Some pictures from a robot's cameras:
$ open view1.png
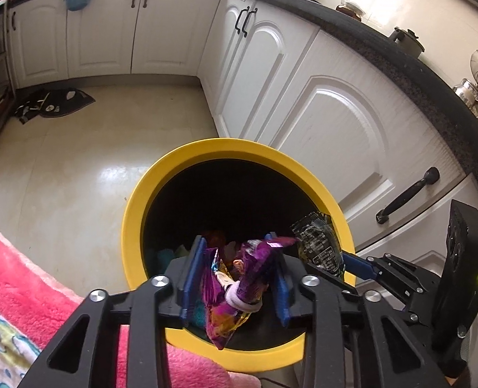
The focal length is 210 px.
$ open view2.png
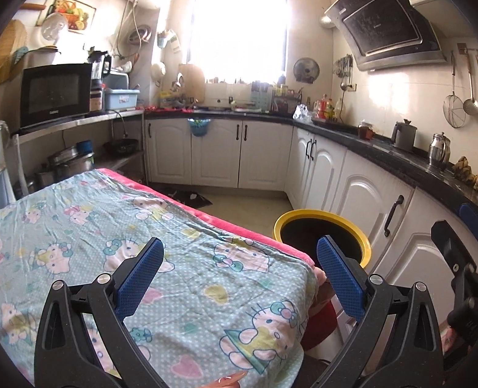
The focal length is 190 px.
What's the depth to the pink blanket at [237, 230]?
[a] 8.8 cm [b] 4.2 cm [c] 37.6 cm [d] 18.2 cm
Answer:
[c]
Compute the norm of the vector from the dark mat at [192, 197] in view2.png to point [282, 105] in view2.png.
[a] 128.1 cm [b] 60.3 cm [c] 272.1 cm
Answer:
[a]
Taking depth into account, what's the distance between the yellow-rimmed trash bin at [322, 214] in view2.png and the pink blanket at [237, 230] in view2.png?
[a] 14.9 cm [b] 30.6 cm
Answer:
[b]
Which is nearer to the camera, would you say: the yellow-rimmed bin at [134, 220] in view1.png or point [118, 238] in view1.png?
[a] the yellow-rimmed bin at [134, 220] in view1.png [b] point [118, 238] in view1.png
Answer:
[a]
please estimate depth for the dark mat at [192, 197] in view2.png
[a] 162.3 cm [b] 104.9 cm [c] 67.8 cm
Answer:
[a]
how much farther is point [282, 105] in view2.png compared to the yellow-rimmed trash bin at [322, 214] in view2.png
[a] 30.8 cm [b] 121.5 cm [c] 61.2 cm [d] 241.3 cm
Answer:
[b]
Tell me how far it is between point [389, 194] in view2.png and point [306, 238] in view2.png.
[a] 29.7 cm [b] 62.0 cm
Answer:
[a]
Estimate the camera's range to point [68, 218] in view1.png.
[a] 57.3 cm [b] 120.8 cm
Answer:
[a]
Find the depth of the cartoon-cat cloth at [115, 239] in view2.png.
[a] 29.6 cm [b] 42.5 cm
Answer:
[a]
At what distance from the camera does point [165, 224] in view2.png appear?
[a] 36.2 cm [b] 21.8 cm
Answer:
[a]
